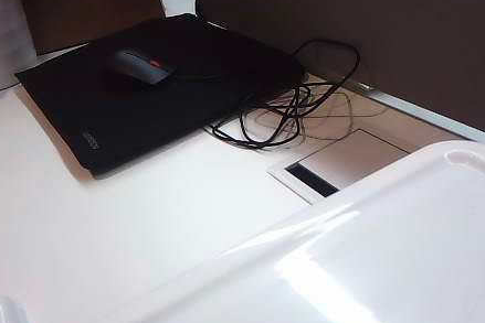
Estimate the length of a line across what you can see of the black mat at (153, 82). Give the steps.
Actual span: about 27.7 cm
Opposite edges: (55, 128), (249, 39)
Apparent span = sqrt((249 - 55)^2 + (128 - 39)^2) = 213 px
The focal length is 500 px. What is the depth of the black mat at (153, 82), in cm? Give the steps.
Distance from the camera = focal length * actual span / apparent span = 500 * 27.7 / 213 = 65.0 cm
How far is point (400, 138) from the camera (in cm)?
48.3
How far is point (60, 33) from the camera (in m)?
0.834
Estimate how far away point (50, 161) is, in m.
0.566
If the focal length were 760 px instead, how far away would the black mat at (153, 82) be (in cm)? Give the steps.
Distance from the camera = focal length * actual span / apparent span = 760 * 27.7 / 213 = 98.8 cm
